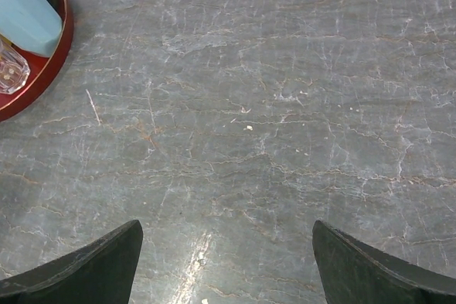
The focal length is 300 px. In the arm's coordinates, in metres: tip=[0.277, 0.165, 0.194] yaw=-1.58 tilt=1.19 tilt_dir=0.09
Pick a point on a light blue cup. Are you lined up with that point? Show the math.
Light blue cup: pixel (29, 23)
Where the gripper would land if lowered straight down: (267, 258)
Offset right in the image ≈ -0.298 m
Offset up in the image ≈ 0.306 m
Image right, in the arm's axes = (cos(yaw), sin(yaw)) = (cos(-1.58), sin(-1.58)) = (-0.009, -1.000)
Image up, in the arm's axes = (-sin(yaw), cos(yaw)) = (1.000, -0.009)
Move = offset right · image right + offset up · image up = -0.298 · (-0.009, -1.000) + 0.306 · (1.000, -0.009) = (0.309, 0.295) m
New position = tip + move = (0.277, 0.165) + (0.309, 0.295) = (0.586, 0.460) m
Length of the move = √(0.309² + 0.295²) = 0.427 m
Lined up (within 0.02 m)? 0.427 ≥ 0.02, so no
